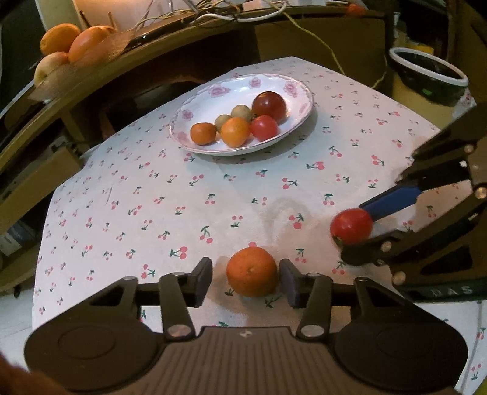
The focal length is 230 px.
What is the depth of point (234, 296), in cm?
16.2
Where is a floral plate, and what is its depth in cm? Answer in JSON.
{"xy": [215, 100], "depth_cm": 30.8}
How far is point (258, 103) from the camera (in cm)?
23.4
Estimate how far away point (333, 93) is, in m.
0.289
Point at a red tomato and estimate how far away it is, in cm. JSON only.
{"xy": [350, 227], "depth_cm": 14.6}
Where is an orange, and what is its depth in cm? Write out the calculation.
Position in the image: (251, 269)
Edges: (226, 273), (277, 270)
Size in pixels = sqrt((277 - 226)^2 + (273 - 270)^2) = 51 px
Physical size ≈ 3.4 cm
Depth = focal length * physical size / size in pixels = 230 * 3.4 / 51 = 15.3 cm
